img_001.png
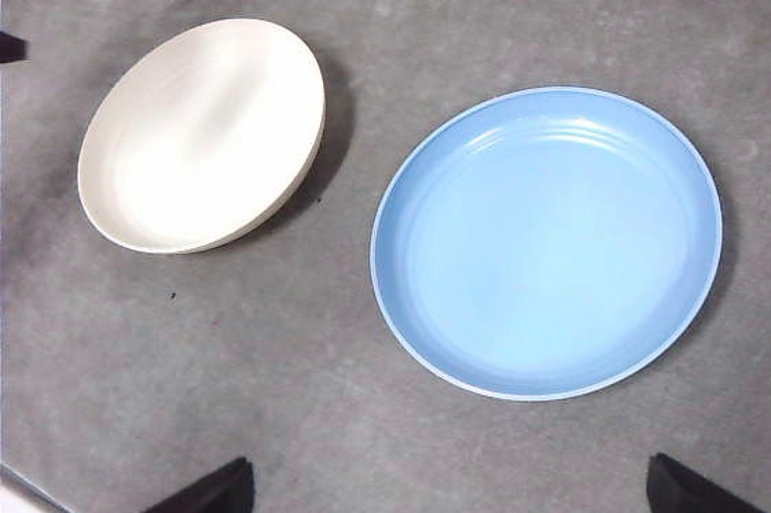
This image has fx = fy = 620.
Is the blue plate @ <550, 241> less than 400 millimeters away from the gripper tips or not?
Yep
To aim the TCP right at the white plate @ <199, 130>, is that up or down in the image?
Up
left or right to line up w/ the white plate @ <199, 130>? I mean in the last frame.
Left
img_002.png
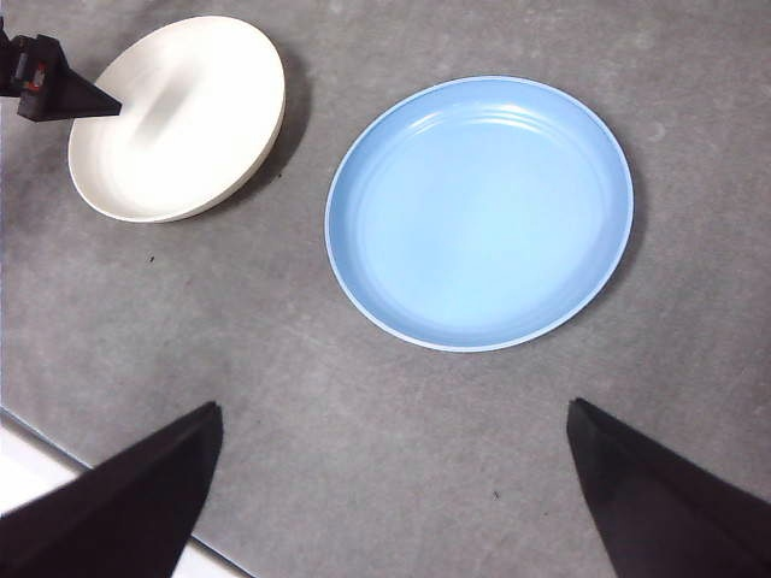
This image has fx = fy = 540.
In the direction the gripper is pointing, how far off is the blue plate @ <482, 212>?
265 millimeters
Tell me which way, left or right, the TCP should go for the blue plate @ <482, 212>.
Right
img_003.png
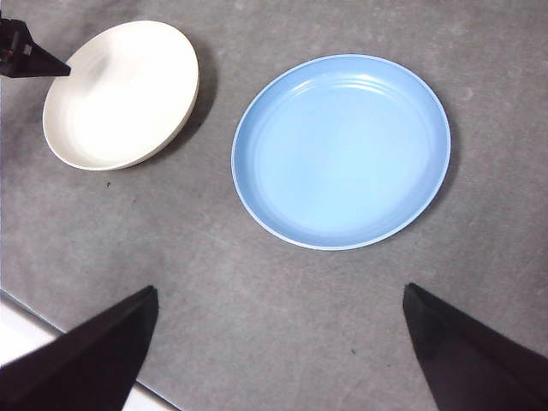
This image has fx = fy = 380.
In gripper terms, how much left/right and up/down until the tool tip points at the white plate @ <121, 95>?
Left: 195 millimeters / up: 25 millimeters
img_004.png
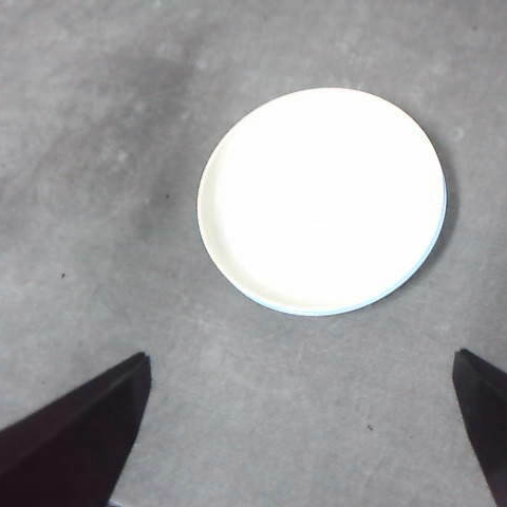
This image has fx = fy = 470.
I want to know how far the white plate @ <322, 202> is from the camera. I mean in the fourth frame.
419 millimeters
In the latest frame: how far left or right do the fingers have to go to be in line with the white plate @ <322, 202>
Right: 18 millimeters
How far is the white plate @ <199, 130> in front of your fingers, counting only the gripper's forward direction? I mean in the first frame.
399 millimeters
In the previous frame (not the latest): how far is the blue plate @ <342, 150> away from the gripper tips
273 millimeters
